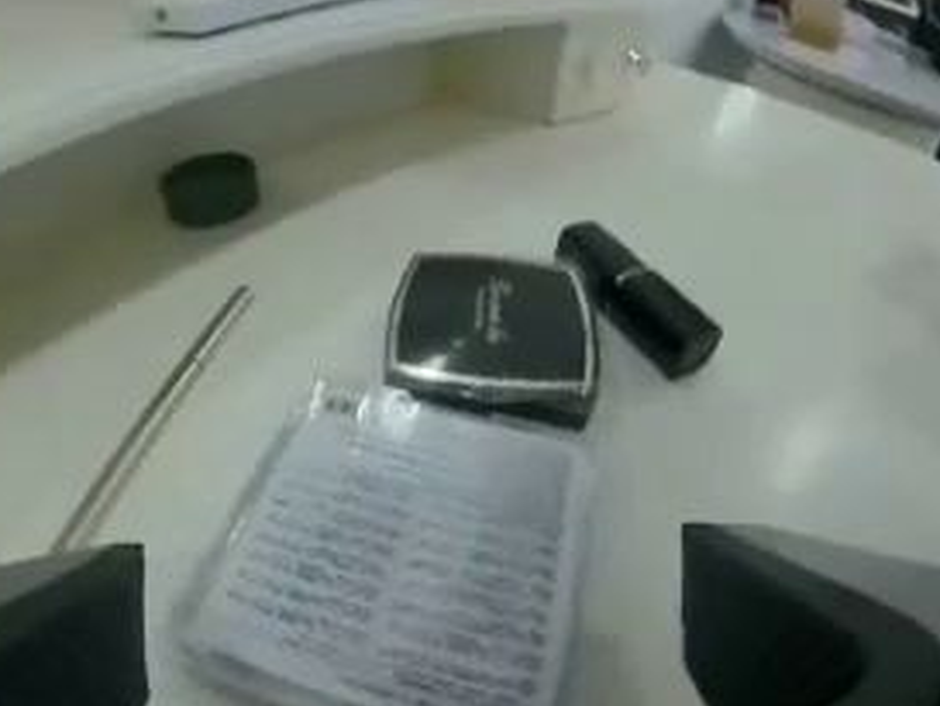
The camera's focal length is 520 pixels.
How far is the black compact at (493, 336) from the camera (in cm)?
16.1
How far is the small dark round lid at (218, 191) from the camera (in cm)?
25.7
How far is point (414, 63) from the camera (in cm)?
36.6
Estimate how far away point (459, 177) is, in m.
0.285
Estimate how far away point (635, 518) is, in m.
0.129
